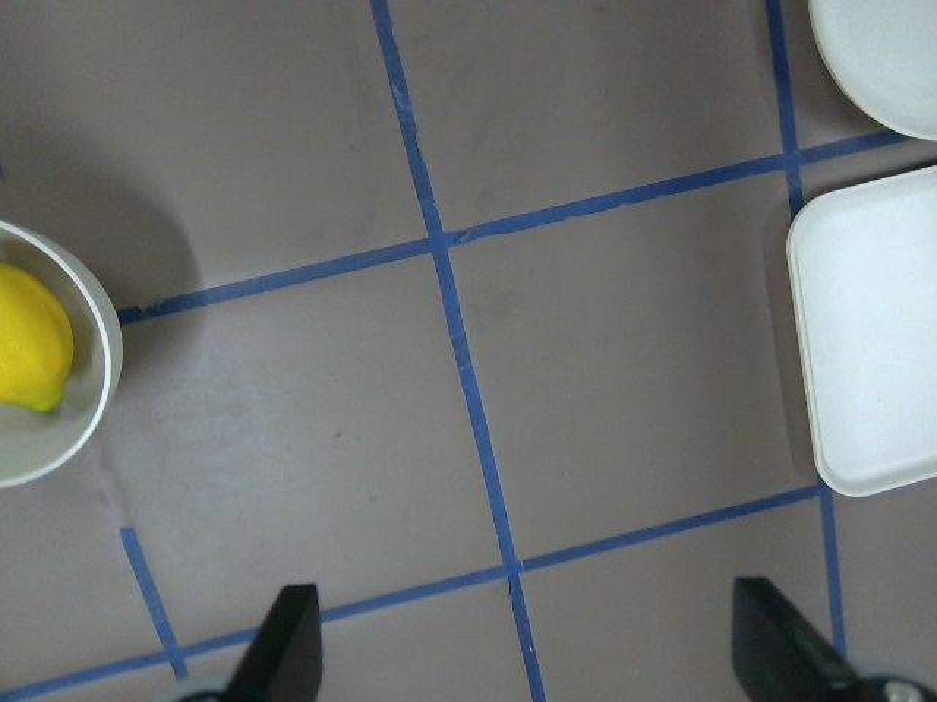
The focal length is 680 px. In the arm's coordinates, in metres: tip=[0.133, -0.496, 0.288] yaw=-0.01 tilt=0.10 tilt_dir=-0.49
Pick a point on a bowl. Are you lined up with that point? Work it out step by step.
Bowl: pixel (37, 439)
Where the gripper would land: (450, 369)
Gap right in the image ≈ -0.243 m
Gap up in the image ≈ -0.024 m
Image right, in the arm's axes = (cos(yaw), sin(yaw)) = (cos(-0.01), sin(-0.01)) = (1.000, -0.010)
Image up, in the arm's axes = (-sin(yaw), cos(yaw)) = (0.010, 1.000)
Move = gap right × image right + gap up × image up = -0.243 × (1.000, -0.010) + (-0.024) × (0.010, 1.000) = (-0.243, -0.022) m
Goal = tip + move = (0.133, -0.496) + (-0.243, -0.022) = (-0.110, -0.518) m
Distance to move = √((-0.243)² + (-0.022)²) = 0.244 m
Lined up (within 0.02 m)? 0.244 ≥ 0.02, so no
